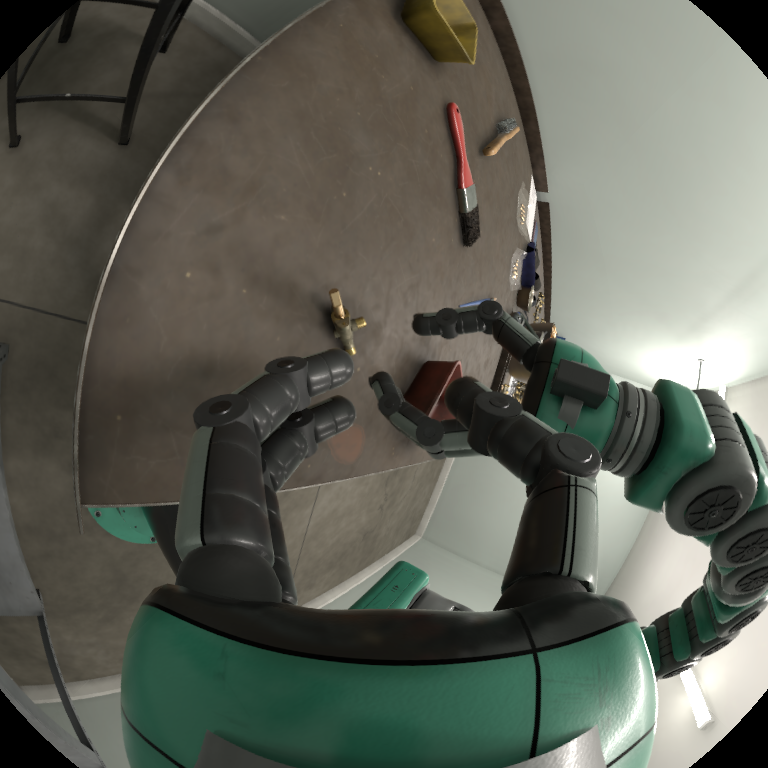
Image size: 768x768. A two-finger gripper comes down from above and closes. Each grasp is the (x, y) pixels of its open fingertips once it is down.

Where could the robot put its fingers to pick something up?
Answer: [[312, 315], [345, 295]]

